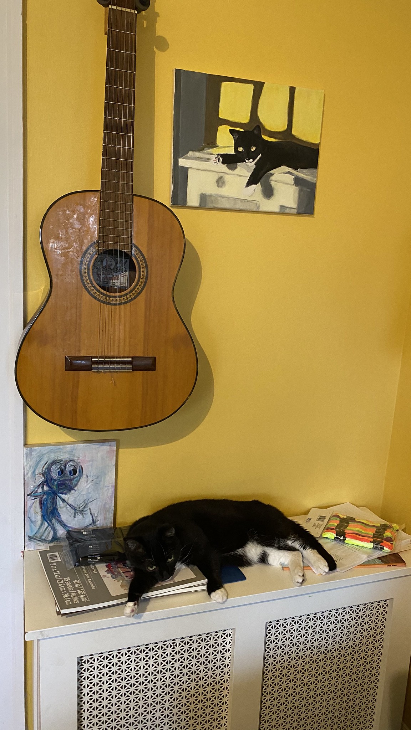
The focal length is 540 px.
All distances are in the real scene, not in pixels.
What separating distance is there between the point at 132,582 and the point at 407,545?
87cm

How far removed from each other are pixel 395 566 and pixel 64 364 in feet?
3.53

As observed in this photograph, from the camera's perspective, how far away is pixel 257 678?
4.67 ft

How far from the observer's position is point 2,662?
1506mm

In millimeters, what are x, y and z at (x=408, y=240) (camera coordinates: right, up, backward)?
(665, 407, -1782)

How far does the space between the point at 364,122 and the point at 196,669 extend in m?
1.61

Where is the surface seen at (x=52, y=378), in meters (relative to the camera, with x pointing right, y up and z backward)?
(-0.37, -0.03, -1.32)

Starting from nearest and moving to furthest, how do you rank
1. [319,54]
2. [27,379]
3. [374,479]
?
[27,379]
[319,54]
[374,479]

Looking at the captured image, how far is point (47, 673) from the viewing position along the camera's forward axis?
1.21 m

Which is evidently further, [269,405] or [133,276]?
[269,405]

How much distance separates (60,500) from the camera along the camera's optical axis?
4.93 feet

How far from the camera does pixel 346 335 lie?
5.79 ft

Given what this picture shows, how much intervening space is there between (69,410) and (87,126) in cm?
72

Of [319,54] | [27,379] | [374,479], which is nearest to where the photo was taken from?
[27,379]

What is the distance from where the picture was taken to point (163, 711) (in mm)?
1360

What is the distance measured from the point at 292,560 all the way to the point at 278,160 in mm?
1114

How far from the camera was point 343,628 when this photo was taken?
154 cm

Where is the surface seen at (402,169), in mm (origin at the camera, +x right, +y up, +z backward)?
(623, 618, -1725)

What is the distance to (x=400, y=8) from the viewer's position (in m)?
1.62

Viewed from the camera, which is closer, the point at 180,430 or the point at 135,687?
the point at 135,687

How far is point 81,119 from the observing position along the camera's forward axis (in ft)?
4.49

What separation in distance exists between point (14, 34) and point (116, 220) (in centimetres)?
49

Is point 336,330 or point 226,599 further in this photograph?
point 336,330
